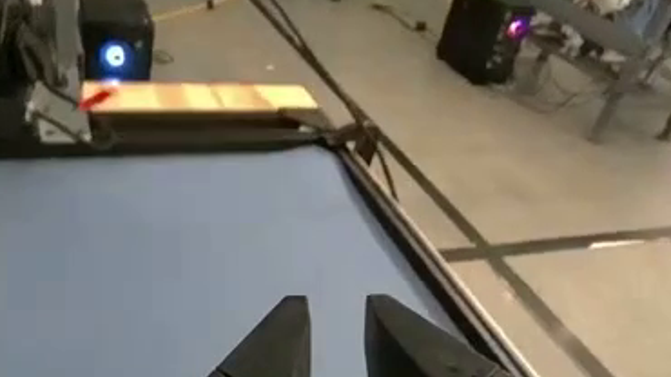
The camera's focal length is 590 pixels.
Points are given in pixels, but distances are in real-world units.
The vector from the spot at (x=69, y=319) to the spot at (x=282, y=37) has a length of 3.15 m.
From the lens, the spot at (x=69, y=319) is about 0.42 m away.
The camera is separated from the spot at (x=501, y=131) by 2.94 m.
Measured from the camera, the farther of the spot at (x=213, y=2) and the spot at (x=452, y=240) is the spot at (x=213, y=2).
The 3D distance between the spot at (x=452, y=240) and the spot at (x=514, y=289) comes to 0.27 m.
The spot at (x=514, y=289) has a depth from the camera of 1.92 m.
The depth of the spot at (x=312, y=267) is 0.54 m.
